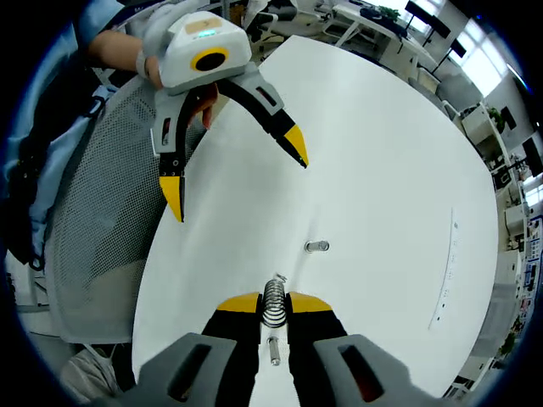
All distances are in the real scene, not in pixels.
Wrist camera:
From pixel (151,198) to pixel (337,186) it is 31 centimetres.
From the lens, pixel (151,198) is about 26 centimetres away.
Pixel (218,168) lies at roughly 26 centimetres from the camera.
